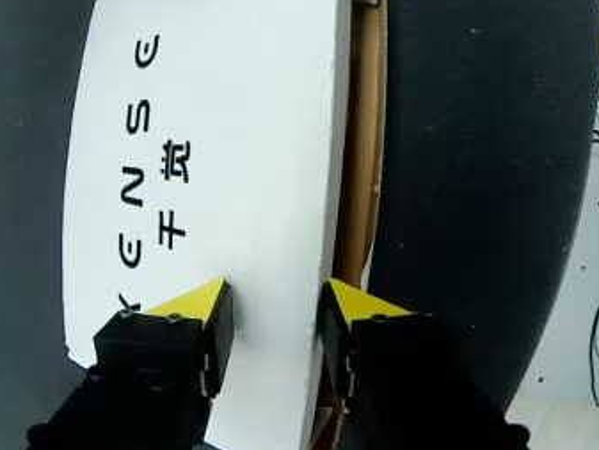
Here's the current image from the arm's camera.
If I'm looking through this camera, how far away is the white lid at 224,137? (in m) roughly 0.109 meters
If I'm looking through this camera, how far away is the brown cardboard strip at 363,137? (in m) roughly 0.117 meters
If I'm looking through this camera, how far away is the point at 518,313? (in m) roughly 0.136 meters
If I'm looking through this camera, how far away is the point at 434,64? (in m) roughly 0.138 meters
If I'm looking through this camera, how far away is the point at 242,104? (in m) roughly 0.105 meters
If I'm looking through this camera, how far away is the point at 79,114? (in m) roughly 0.147 meters
